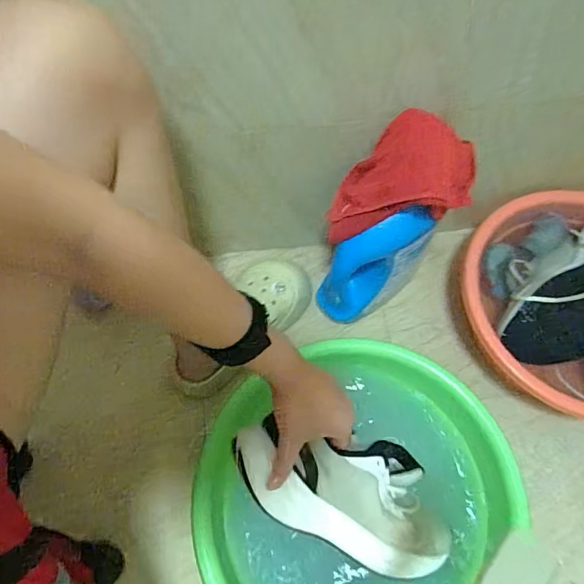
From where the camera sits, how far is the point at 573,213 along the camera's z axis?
0.684 metres

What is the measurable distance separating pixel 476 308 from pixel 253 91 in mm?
412

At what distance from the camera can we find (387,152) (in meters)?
0.541

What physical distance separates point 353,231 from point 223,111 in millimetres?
205

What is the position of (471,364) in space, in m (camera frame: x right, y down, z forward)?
(0.273, 0.110, 0.706)

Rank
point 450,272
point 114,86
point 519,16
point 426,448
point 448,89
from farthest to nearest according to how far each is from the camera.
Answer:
point 450,272, point 426,448, point 448,89, point 519,16, point 114,86

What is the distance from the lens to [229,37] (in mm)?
440

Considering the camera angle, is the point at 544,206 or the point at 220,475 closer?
the point at 220,475

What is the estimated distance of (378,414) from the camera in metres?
0.594

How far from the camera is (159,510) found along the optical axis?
24.68 inches

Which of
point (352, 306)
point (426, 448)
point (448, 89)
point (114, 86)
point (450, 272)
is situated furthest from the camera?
point (450, 272)

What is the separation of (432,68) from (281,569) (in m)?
0.581

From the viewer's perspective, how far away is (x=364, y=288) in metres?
0.648

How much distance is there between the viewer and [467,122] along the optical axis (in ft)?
1.917

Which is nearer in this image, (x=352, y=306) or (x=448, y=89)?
(x=448, y=89)

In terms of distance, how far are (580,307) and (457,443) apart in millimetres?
235

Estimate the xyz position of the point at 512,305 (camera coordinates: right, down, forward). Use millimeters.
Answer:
(294, 18, 616)

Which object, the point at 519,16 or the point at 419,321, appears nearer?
the point at 519,16

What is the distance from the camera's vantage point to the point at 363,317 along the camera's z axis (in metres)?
0.742

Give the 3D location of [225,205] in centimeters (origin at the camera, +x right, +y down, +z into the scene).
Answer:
(-9.5, -12.3, 66.2)

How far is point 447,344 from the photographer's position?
0.720 meters

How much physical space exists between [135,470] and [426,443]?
39.8 centimetres

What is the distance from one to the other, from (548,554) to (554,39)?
0.618 m
